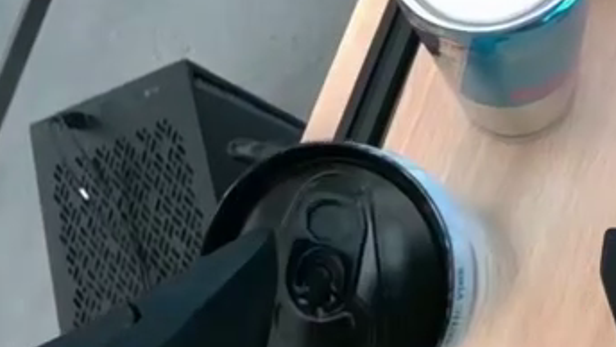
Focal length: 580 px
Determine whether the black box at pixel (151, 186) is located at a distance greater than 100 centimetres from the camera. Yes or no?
no

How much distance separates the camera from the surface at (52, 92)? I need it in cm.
153.4 centimetres

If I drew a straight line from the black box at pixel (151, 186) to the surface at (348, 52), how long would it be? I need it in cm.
43.0 centimetres

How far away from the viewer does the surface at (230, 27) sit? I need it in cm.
133.9 centimetres

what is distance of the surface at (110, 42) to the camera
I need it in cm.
148.2 centimetres

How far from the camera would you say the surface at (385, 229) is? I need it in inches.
5.6 inches

